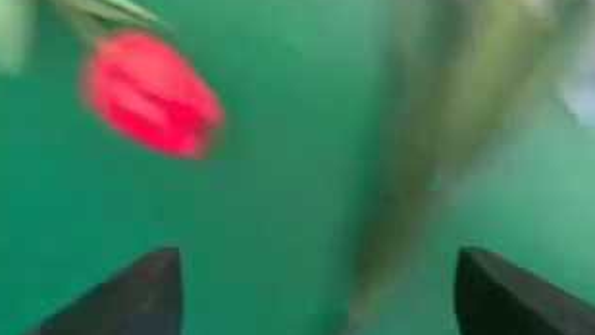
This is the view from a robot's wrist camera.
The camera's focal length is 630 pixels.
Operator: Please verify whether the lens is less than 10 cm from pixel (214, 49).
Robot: No.
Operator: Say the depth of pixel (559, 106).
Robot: ~23.7 cm.
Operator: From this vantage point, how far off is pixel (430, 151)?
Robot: ~24.2 cm.
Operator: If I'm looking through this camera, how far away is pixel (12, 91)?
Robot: ~23.7 cm.
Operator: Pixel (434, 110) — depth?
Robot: ~23.7 cm.
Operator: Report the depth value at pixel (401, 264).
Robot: ~25.3 cm.
